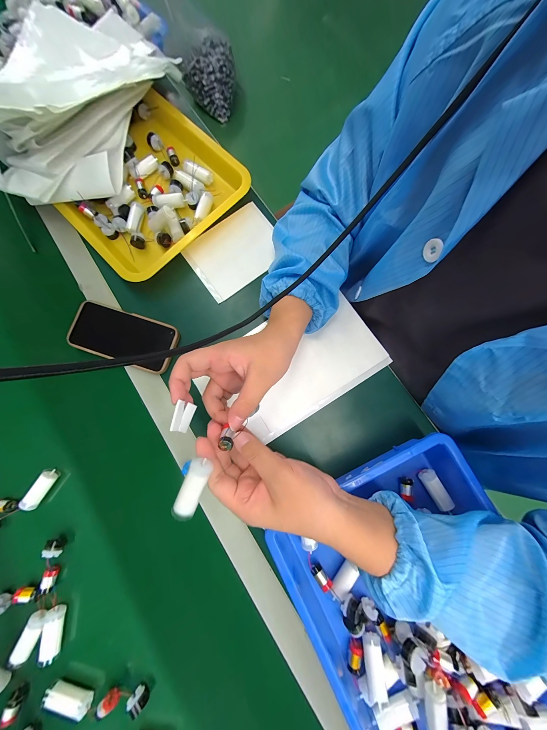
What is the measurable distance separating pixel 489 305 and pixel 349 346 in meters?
0.18

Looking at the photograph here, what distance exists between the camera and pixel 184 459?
1.121ft

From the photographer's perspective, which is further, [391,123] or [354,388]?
[354,388]

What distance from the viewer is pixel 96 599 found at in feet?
1.13

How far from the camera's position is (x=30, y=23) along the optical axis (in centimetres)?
37.1

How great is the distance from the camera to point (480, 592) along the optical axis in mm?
190

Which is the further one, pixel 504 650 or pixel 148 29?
pixel 148 29

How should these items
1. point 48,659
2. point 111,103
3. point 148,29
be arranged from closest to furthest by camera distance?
1. point 48,659
2. point 111,103
3. point 148,29

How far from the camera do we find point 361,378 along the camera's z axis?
0.35 metres

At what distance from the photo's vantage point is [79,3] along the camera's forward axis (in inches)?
15.97

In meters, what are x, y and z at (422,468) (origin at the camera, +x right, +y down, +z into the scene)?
(0.204, 0.141, 0.326)

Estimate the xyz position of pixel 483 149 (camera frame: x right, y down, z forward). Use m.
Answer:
(0.143, -0.147, 0.163)

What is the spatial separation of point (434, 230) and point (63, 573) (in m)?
0.62

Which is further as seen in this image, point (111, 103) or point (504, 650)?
point (111, 103)

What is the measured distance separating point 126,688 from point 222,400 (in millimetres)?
404

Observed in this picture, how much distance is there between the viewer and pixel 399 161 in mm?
232

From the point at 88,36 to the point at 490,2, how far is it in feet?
1.96

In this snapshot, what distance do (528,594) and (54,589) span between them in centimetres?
53.9

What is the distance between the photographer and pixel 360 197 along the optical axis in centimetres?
28.5

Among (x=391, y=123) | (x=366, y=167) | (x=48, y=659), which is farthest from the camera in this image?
(x=48, y=659)

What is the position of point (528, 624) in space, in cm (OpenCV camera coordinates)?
(19.4, 19.8, 18.3)

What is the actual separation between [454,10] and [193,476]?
0.39m

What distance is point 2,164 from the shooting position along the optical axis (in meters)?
0.43
